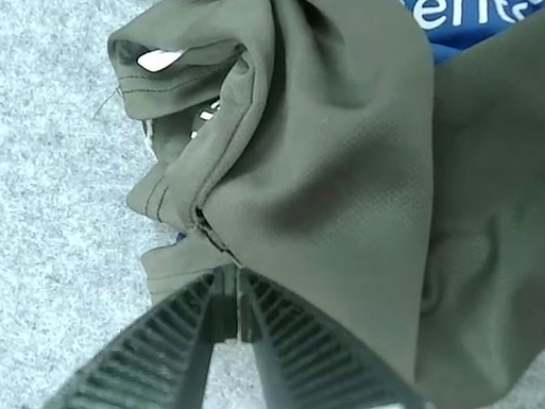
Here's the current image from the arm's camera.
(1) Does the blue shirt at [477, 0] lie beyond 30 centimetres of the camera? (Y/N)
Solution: N
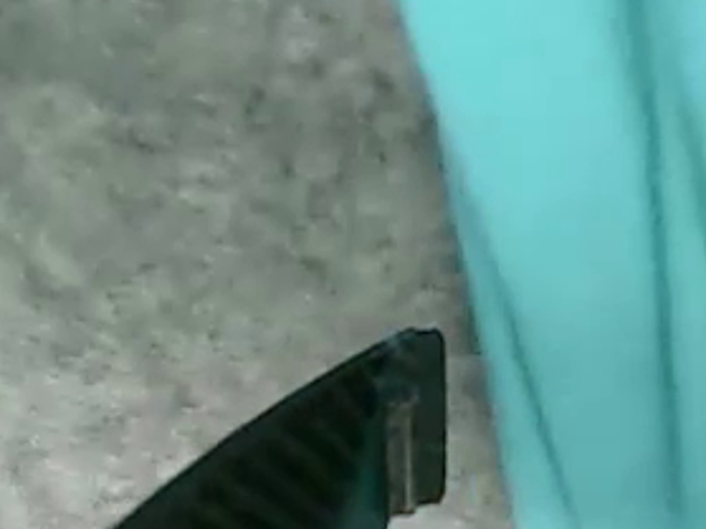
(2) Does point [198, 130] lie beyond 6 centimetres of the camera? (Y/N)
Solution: Y
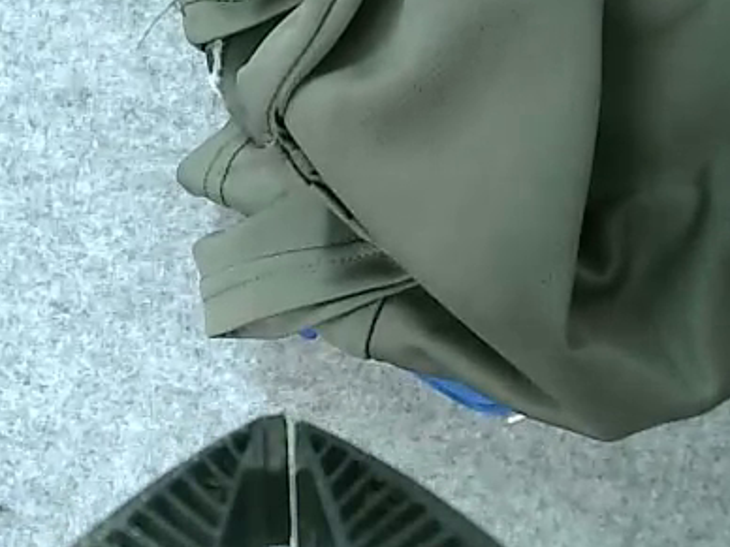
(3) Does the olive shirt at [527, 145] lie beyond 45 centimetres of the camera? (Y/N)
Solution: N
